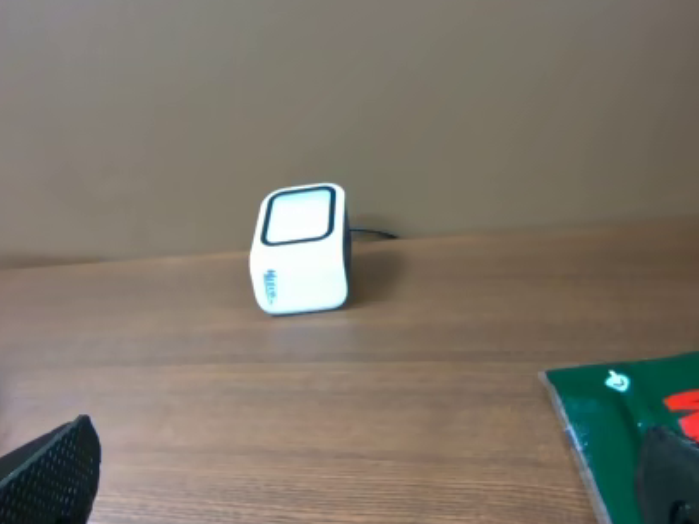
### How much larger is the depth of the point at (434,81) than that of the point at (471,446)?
213 millimetres

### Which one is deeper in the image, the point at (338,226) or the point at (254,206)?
the point at (254,206)

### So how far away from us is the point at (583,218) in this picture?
591 millimetres

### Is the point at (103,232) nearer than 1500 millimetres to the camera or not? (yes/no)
yes

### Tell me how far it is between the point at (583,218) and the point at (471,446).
344 millimetres

